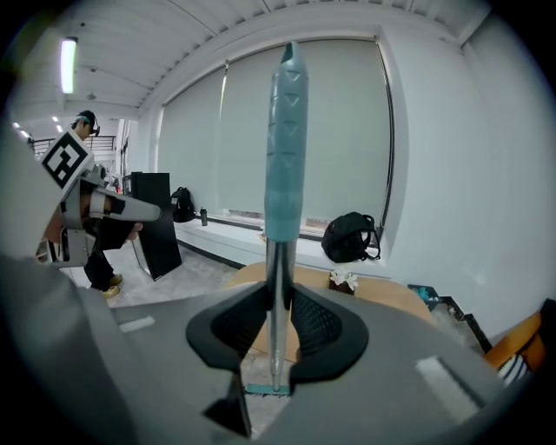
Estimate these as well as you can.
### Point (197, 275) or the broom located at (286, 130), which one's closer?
It looks like the broom located at (286, 130) is nearer.

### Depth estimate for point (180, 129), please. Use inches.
Estimated at 58.2 in.

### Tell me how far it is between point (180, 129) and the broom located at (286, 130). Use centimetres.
It's about 249.4 cm.

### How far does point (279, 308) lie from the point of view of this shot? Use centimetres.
Somewhere near 9.5 cm.

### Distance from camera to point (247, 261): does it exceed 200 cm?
no

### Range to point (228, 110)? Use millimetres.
1156 mm from the camera.

